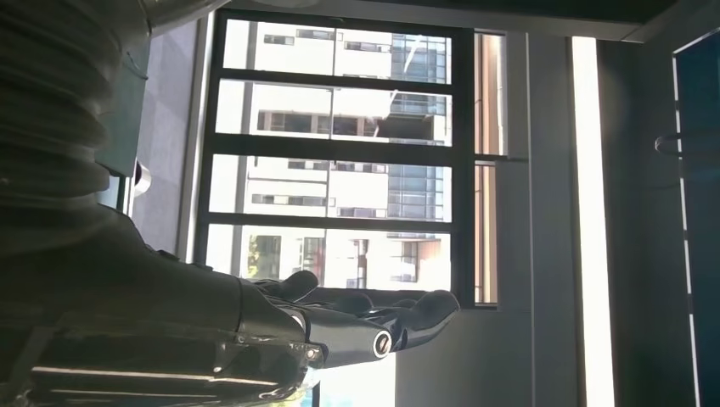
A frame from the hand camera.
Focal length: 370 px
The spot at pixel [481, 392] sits 229 centimeters from the camera.
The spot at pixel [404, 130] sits 271 centimeters from the camera.
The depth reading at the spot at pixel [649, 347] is 182 centimeters.
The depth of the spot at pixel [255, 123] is 271 centimeters.
